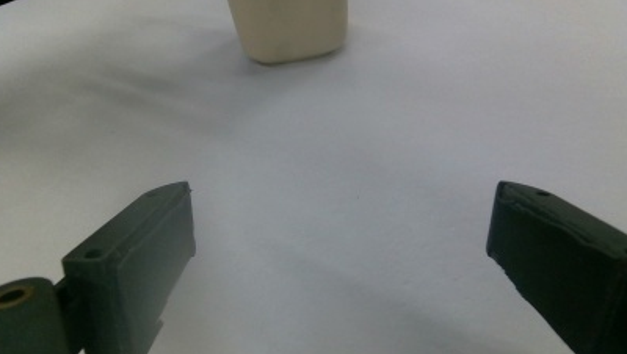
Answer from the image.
Need depth of the point at (166, 345) from the camera. I need it in inches. Just the number.

5

Is the point at (604, 307) nearer the camera than the tabletop located at (355, 180), or is it the reverse?

point at (604, 307)

Estimate how far from the lens the point at (333, 307) is. I need it in inches. Just the number.

5

For this image, determine the depth of the point at (604, 204). I need it in inches. Just the number.

6

Estimate the distance that separates the tabletop located at (355, 180) and the point at (166, 345). I need it in inches. Just the number.

4

